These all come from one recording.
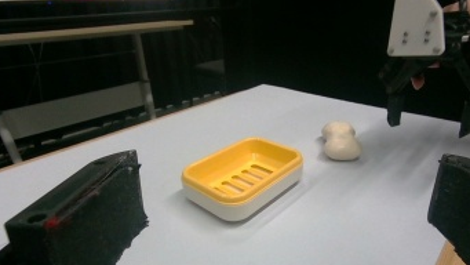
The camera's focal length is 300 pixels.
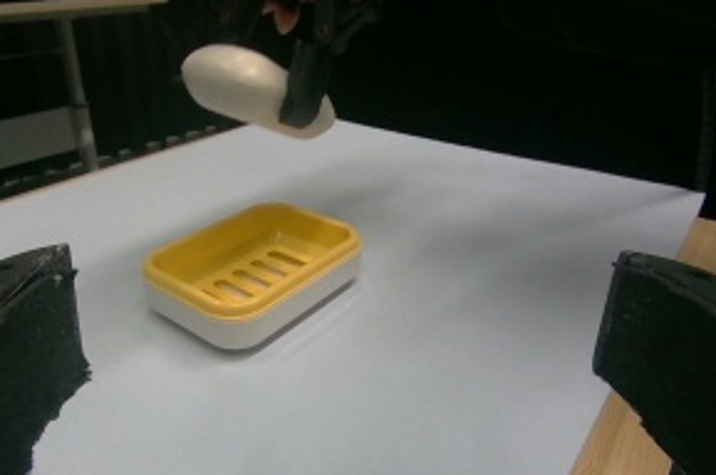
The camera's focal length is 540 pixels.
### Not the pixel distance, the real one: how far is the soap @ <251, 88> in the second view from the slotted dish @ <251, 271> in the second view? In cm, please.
15

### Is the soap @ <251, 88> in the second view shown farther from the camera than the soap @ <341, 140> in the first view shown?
No

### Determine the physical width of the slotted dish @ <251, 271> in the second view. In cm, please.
14

